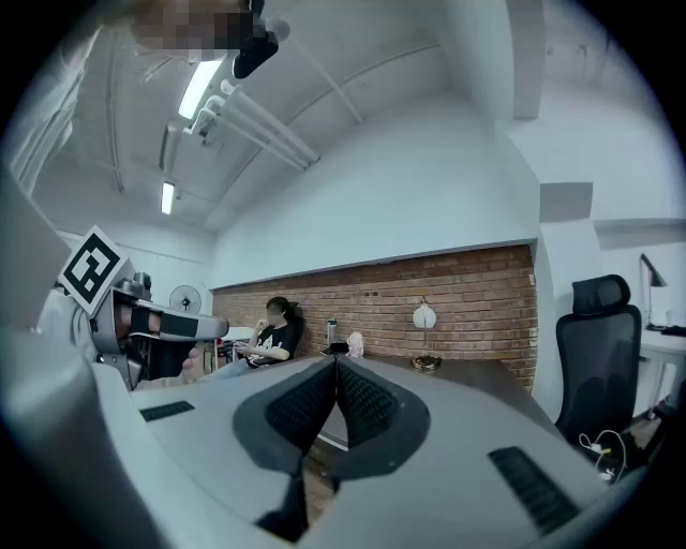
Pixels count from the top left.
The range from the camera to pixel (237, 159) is 1.98 meters.
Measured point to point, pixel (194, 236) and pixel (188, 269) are 0.95 meters apart.
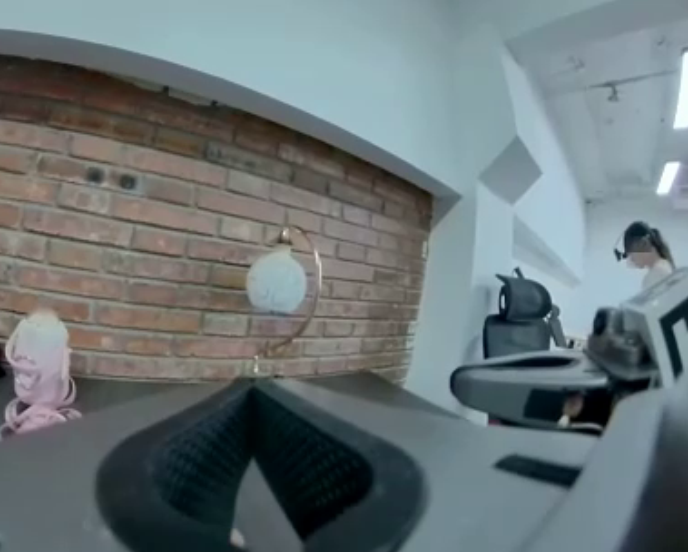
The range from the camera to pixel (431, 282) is 1.11 meters.
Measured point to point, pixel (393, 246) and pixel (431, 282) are 0.25 meters apart.
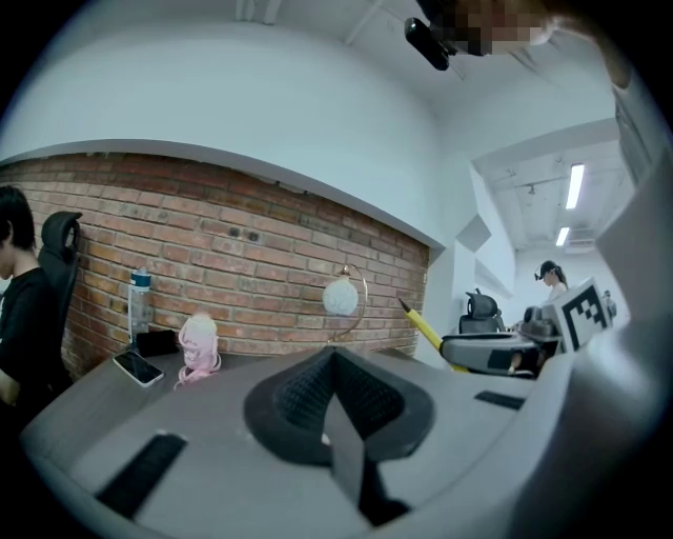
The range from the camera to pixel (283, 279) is 0.58 meters.
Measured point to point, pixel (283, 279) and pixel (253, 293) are 0.12 meters apart.
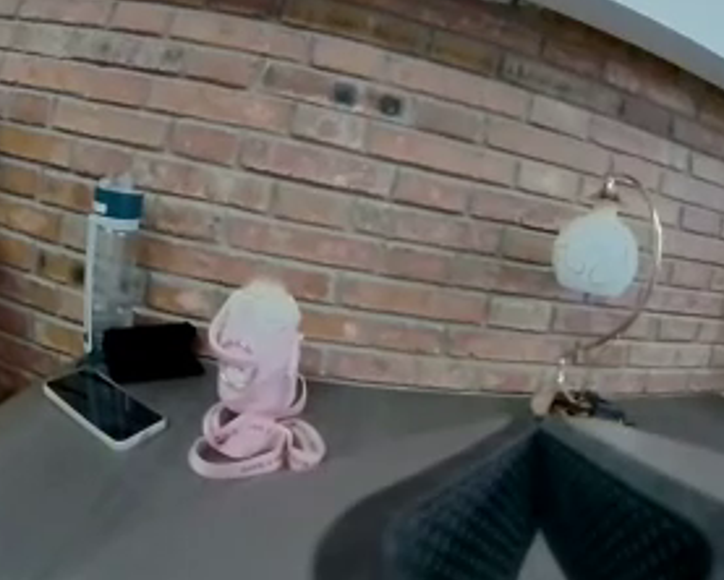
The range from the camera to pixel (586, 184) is 0.58 meters.
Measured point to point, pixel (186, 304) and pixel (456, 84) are 0.54 meters apart.
